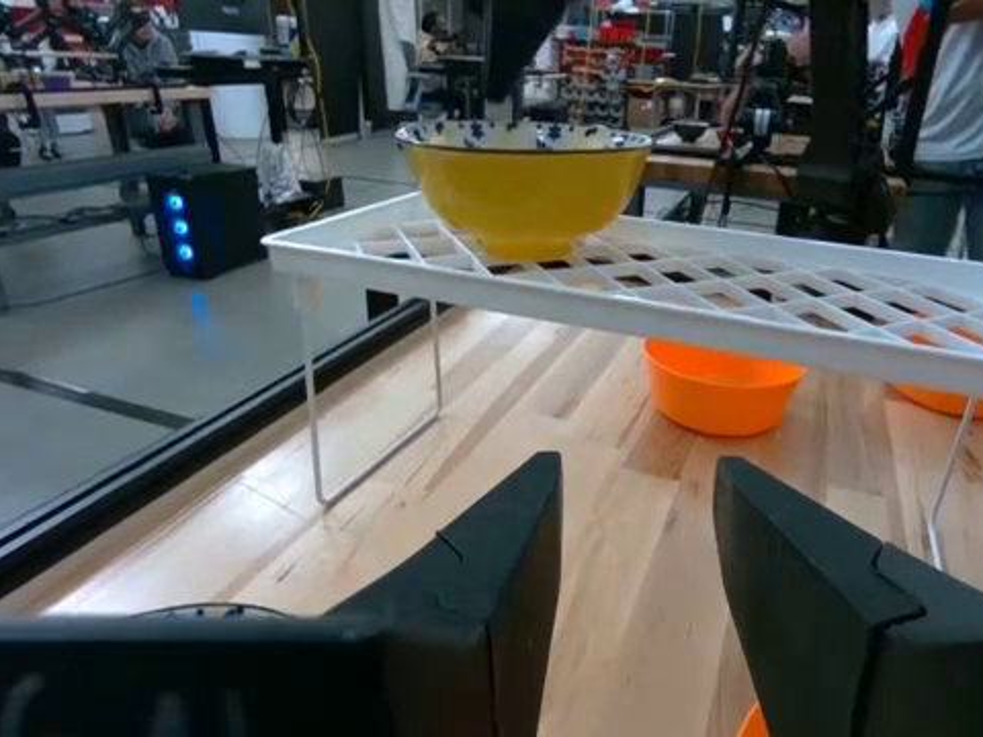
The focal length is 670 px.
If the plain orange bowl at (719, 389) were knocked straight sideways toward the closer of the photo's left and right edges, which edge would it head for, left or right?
right

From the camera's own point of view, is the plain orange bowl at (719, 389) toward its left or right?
right

